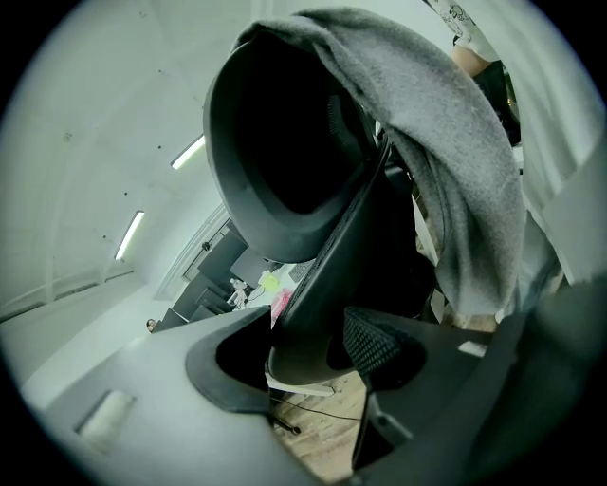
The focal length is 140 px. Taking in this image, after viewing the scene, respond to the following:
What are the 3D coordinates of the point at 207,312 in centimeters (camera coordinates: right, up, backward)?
(-69.9, -51.9, -84.9)

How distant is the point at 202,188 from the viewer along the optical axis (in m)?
2.718

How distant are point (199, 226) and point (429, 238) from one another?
148.97 inches

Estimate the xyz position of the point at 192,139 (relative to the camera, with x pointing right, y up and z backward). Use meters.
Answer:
(-2.139, 1.933, -1.957)

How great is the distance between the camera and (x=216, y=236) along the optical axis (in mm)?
3338

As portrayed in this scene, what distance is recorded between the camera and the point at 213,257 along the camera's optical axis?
1.028m

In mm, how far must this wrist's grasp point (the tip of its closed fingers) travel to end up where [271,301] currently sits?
654

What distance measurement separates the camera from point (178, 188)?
251.0cm

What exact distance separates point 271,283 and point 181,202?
3361 millimetres

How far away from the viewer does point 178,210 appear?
2.604 m

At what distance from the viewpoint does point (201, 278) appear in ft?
3.349

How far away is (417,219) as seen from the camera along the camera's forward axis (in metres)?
0.673

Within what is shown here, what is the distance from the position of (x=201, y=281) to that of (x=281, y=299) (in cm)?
85.7

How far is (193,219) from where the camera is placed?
2.756 metres

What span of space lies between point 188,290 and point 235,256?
1.690ft

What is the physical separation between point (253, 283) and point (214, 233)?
2998mm

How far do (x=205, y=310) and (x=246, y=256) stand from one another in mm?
511

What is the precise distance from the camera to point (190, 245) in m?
2.707

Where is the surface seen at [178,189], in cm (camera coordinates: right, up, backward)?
(-284.3, 116.0, -252.0)
